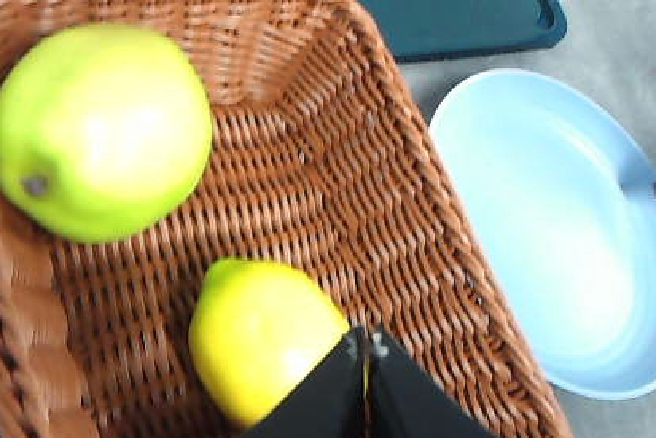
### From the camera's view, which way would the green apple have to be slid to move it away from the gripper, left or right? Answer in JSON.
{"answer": "left"}

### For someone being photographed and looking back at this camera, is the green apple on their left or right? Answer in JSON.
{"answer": "right"}

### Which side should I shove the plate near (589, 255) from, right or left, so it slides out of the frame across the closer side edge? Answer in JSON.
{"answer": "left"}

